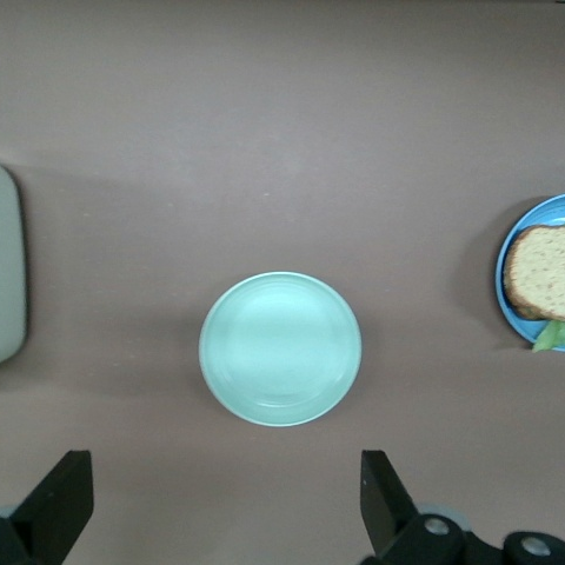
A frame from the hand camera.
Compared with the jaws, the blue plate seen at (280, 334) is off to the right.
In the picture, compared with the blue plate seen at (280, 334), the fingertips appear lower.
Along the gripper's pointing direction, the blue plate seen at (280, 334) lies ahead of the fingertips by 42 centimetres.
